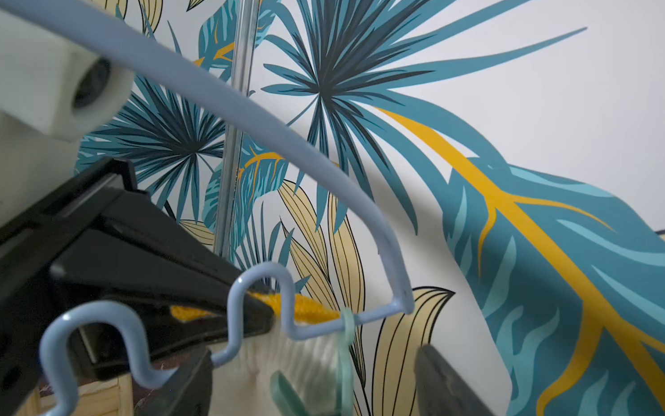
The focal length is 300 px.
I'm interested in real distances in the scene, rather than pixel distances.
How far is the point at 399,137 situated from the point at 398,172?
0.116 ft

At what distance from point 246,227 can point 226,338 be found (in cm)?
57.2

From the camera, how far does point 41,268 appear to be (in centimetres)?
9.4

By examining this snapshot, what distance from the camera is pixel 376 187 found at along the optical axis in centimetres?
36.1

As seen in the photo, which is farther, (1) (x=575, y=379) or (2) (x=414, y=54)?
(2) (x=414, y=54)

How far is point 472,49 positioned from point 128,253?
0.960ft

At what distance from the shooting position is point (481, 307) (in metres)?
0.269

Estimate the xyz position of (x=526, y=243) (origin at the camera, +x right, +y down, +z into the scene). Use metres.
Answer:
(0.145, 0.024, 0.240)

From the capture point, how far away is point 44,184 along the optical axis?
0.369 feet

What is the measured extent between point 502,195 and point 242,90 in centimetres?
57.9

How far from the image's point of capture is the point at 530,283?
0.239 metres

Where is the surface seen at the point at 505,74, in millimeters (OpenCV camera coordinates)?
(138, -101, 246)

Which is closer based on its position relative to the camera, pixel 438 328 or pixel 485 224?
pixel 485 224

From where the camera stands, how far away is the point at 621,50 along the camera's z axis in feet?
0.636

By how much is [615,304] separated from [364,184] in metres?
0.235

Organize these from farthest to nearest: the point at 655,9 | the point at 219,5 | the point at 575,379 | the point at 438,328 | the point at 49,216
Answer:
the point at 219,5
the point at 438,328
the point at 575,379
the point at 655,9
the point at 49,216

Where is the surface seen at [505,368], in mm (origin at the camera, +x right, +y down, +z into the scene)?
(136, 117, 256)

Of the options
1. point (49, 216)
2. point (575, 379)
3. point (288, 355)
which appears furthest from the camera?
point (575, 379)

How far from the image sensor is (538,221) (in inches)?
9.18

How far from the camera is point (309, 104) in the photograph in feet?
1.536

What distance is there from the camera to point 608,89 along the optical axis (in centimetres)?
20.0

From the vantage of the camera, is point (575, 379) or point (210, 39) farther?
point (210, 39)

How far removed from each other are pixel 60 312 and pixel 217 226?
70.7 cm
